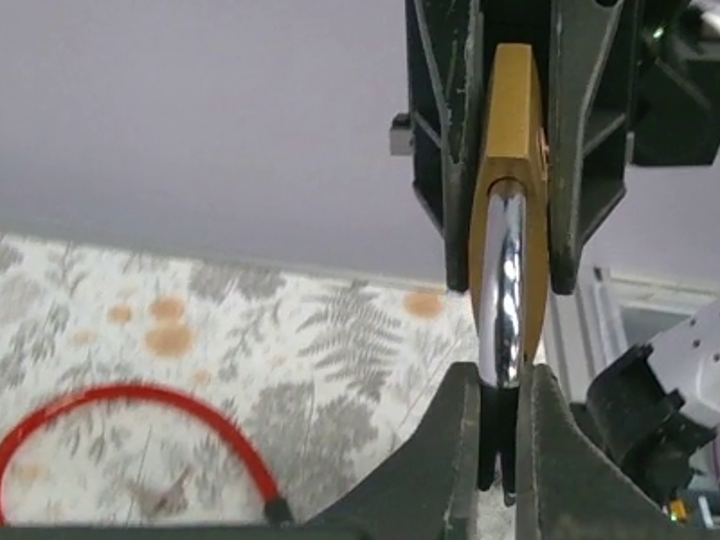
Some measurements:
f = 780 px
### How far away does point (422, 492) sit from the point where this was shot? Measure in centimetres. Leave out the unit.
8.4

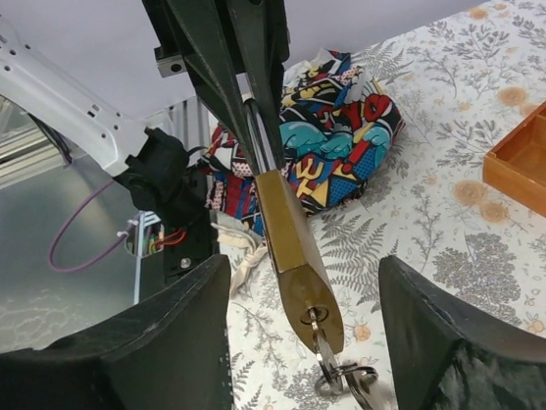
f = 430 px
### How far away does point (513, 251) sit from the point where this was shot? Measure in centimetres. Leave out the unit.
44.8

